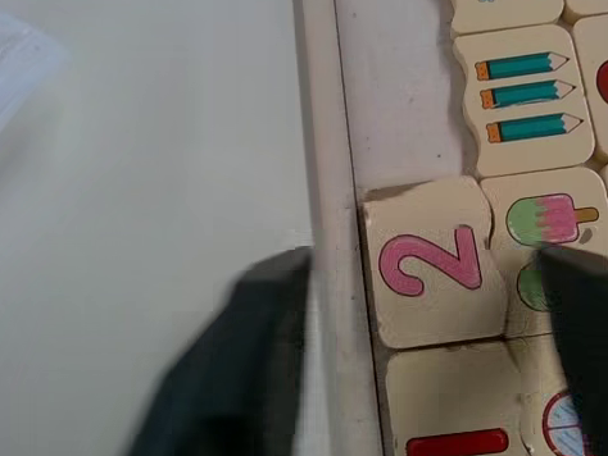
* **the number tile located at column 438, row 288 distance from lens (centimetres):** 11
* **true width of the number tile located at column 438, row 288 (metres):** 0.03
